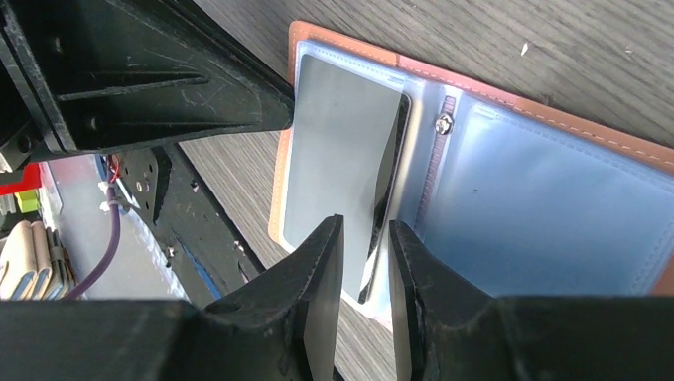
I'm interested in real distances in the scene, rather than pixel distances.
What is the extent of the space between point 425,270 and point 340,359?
0.134m

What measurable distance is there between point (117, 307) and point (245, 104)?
0.140m

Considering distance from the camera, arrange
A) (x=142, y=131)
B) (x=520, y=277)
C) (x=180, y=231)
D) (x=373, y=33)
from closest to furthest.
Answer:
(x=520, y=277)
(x=373, y=33)
(x=142, y=131)
(x=180, y=231)

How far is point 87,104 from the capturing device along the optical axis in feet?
0.520

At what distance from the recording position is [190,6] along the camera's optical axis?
0.515 ft

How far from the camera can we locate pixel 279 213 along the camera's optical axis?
0.697 feet

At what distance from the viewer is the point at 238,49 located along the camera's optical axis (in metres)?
0.164

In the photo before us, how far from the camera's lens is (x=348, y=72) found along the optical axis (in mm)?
147

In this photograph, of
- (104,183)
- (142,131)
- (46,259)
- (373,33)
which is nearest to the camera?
(373,33)

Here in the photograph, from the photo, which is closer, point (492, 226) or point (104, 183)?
point (492, 226)

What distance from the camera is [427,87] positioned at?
12.6 cm

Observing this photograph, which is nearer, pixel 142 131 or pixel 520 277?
pixel 520 277

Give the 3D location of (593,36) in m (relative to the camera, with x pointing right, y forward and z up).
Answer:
(0.061, 0.096, 0.037)

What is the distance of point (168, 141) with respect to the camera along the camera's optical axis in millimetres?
170

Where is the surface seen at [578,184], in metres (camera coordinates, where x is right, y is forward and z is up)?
(0.058, 0.099, 0.002)

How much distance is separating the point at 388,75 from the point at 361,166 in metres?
0.034

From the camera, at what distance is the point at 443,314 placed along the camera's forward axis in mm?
69

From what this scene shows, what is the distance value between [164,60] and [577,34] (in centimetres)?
13.1

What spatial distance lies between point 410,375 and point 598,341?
0.056 meters

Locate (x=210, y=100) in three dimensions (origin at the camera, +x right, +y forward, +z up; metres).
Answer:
(-0.047, 0.165, 0.034)

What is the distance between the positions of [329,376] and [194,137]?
0.103 meters

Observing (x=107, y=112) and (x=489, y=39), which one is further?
(x=107, y=112)

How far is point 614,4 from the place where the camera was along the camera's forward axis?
0.298ft
